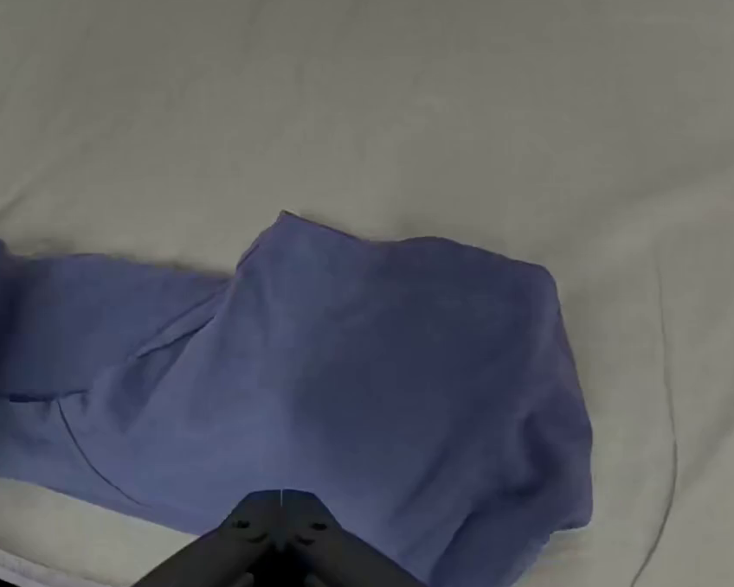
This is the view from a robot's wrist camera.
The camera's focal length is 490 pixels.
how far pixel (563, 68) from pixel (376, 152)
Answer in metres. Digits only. 0.150
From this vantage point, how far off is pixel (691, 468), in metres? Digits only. 0.207
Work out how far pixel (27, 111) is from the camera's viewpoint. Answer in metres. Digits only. 0.308
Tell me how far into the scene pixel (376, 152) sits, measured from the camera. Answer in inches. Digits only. 10.9
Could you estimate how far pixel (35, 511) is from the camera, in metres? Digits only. 0.211
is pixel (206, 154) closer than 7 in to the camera No
